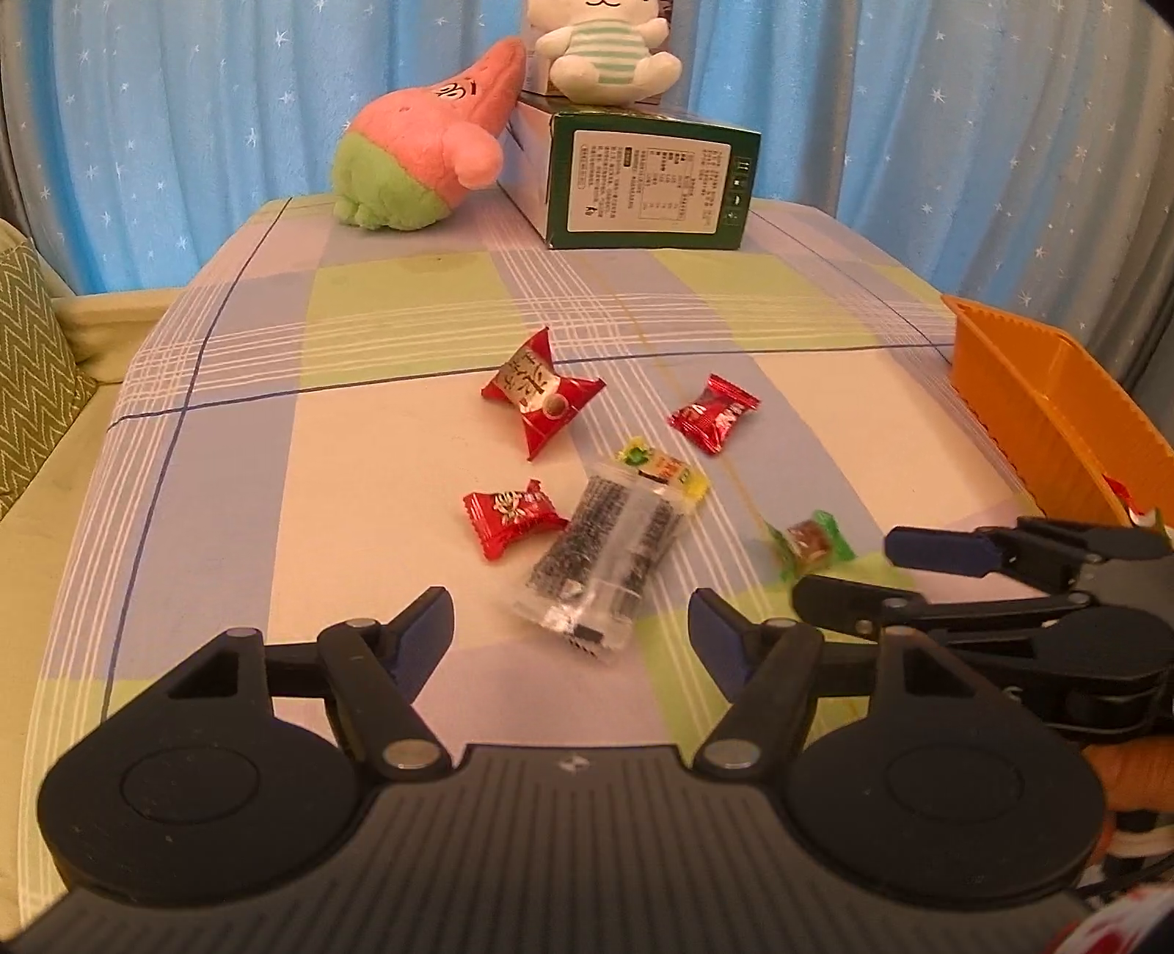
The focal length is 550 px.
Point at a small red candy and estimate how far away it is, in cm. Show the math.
Position in the image: (503, 518)
Opposite edges: (475, 530), (547, 496)
Apparent span = √((547 − 475)² + (530 − 496)²) = 80 px
Actual span ≈ 3.4 cm
Depth = focal length × actual span / apparent span = 550 × 3.4 / 80 = 23.4 cm
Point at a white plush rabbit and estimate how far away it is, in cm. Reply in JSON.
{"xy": [596, 44], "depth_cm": 36.8}
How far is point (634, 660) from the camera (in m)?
0.197
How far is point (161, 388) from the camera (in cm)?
28.0
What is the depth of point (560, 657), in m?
0.196
